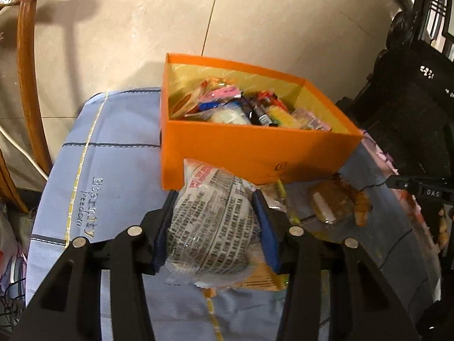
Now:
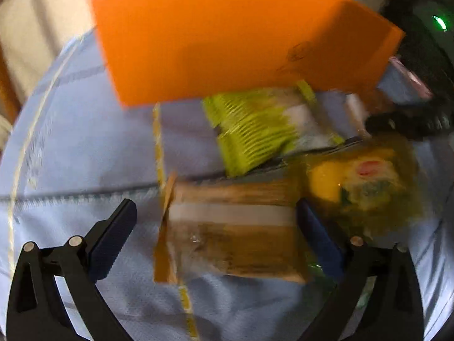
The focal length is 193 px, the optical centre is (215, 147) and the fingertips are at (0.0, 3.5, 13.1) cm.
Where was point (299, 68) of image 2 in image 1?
[279, 174]
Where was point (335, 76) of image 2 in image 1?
[302, 174]
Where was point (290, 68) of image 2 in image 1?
[273, 174]
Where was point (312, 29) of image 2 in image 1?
[292, 154]
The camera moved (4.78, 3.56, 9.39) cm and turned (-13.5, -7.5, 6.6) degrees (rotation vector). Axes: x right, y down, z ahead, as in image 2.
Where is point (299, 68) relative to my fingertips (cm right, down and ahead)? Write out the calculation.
Same point in image 1: (279, 174)
Lens distortion: too large to triangulate
Depth ~ 14.9 cm
Right of the camera ~ 7.5 cm
Down from the camera ~ -7.1 cm
From the fingertips = (right, down, depth) - fingertips = (7.5, -7.1, 14.9) - (0.0, 3.5, 13.1) = (7.5, -10.6, 1.8) cm
If I closed now, would that point be between the fingertips? no
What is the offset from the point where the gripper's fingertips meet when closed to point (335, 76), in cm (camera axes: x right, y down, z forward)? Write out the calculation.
Same point in image 1: (302, 174)
Lens distortion: too large to triangulate
Depth ~ 16.5 cm
Right of the camera ~ 12.7 cm
Down from the camera ~ -7.5 cm
From the fingertips = (right, down, depth) - fingertips = (12.7, -7.5, 16.5) - (0.0, 3.5, 13.1) = (12.7, -11.0, 3.4) cm
If I closed now, would that point be between the fingertips? no
